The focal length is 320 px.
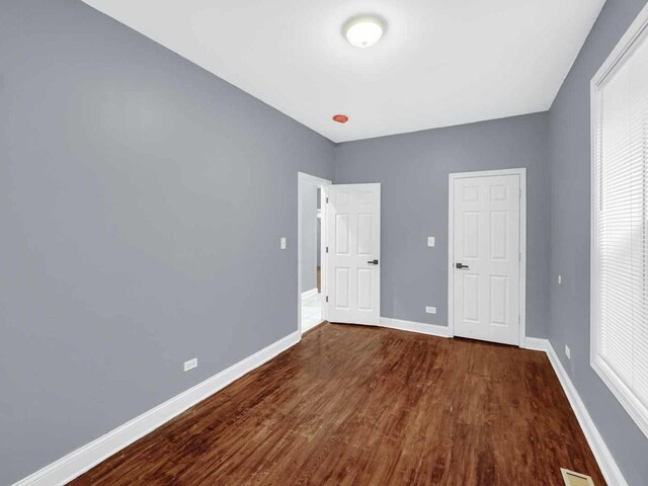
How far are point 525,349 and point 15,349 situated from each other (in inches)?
175

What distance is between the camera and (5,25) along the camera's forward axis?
5.00 feet

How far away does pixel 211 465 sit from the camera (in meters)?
1.89

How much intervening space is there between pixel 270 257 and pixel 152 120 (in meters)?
1.72

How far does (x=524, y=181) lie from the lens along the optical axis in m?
3.64

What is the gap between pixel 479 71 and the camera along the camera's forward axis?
8.57ft

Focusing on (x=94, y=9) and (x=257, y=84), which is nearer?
(x=94, y=9)

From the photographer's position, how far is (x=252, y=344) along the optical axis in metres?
3.20

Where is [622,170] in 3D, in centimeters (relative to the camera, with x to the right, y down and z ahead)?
(160, -39, 169)

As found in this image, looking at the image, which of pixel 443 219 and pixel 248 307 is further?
pixel 443 219

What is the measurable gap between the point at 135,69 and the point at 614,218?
3.08m

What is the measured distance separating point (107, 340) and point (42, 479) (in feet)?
2.35

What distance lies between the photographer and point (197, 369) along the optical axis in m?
2.60

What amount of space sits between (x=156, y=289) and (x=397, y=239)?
3.09 m

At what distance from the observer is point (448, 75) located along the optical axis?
2672 millimetres

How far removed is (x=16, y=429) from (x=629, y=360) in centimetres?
309

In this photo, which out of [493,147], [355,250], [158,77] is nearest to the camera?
[158,77]

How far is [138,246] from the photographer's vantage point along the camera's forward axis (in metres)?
2.14

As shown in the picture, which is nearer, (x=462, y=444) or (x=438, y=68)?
(x=462, y=444)

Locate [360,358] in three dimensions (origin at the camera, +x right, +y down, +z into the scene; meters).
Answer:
(0.40, 1.26, 3.43)

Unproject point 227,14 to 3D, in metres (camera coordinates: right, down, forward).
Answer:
(-0.60, -1.41, 1.95)

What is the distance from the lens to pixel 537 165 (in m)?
3.60

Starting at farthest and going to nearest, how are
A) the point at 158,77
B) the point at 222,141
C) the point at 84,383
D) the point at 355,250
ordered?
the point at 355,250 > the point at 222,141 > the point at 158,77 > the point at 84,383
